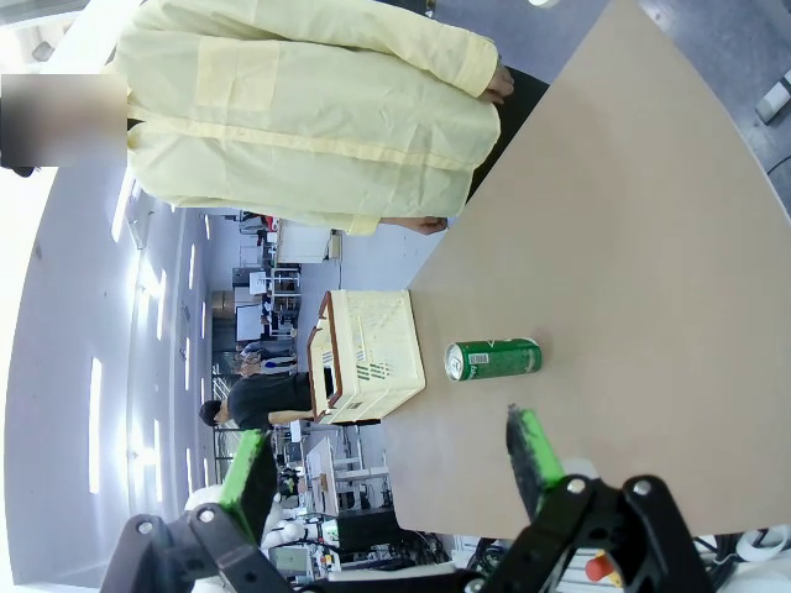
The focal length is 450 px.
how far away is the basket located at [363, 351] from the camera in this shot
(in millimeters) 983 millimeters
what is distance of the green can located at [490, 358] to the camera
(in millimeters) 573 millimeters
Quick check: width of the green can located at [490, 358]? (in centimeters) 5.0 centimeters
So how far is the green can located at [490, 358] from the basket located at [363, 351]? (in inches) 17.9 inches
